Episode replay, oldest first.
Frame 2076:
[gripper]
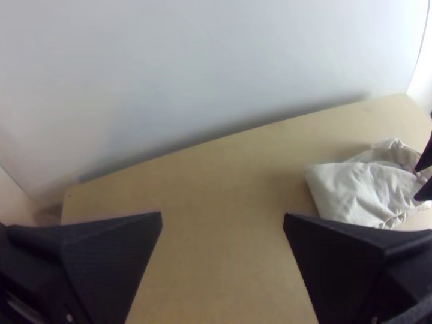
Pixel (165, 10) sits 13in from the camera.
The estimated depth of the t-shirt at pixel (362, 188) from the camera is 12in.
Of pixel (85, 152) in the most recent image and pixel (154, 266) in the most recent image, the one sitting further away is pixel (85, 152) in the most recent image.
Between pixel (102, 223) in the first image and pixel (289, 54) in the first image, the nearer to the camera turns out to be pixel (102, 223) in the first image.
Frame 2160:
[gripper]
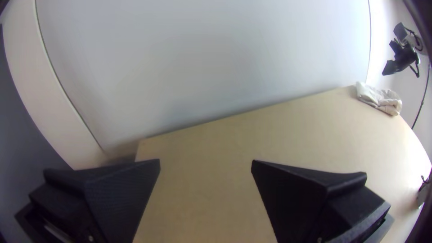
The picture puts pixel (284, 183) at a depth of 3in.
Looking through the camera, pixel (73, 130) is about 27in away.
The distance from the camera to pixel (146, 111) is 26in.
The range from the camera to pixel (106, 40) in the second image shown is 17in.
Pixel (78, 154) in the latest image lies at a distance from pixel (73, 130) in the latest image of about 9in.
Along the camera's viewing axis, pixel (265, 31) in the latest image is 19in out.
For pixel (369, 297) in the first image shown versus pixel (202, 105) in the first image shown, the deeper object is pixel (202, 105) in the first image shown.
